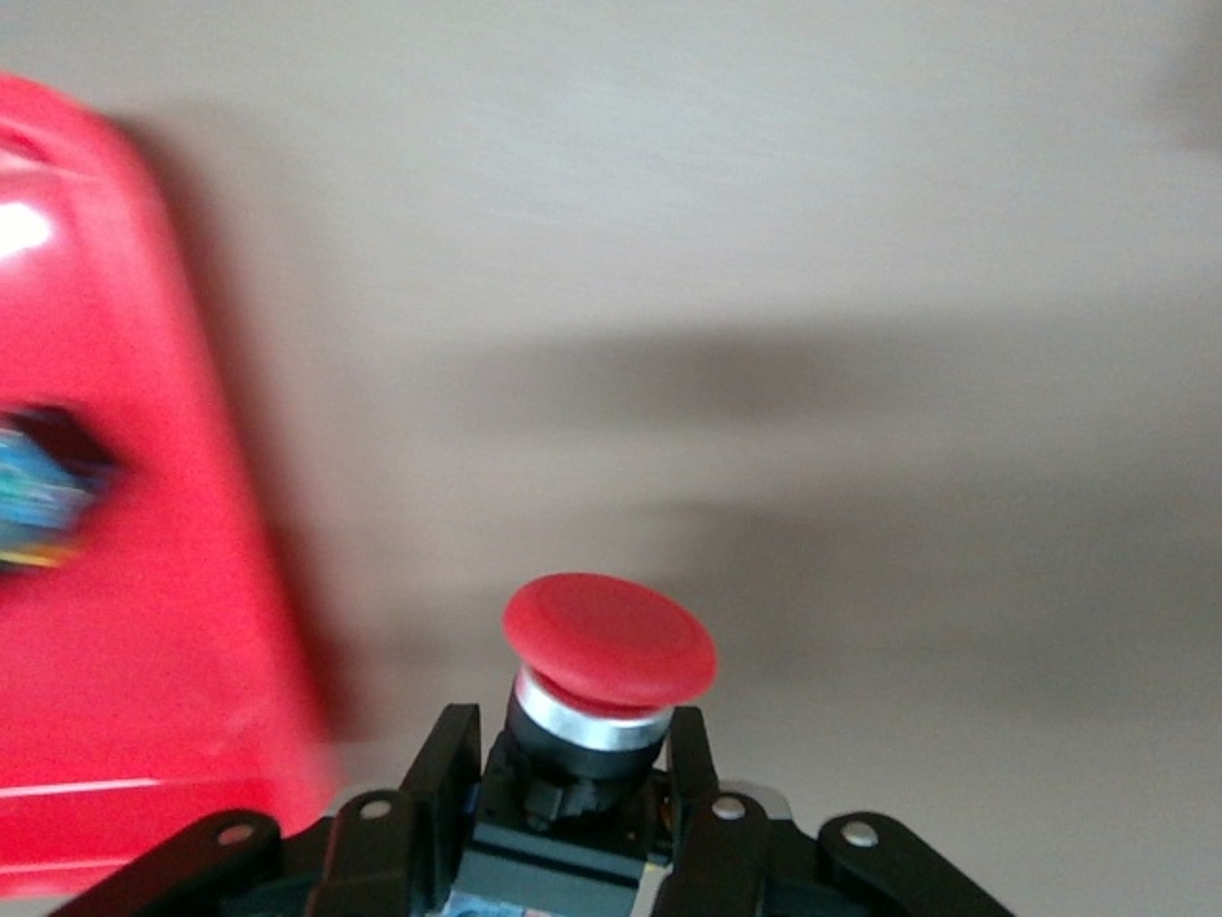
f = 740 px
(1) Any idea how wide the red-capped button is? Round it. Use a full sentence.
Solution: The red-capped button has a width of 4 centimeters.
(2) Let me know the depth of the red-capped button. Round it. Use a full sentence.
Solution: The red-capped button is at a depth of 13 centimeters.
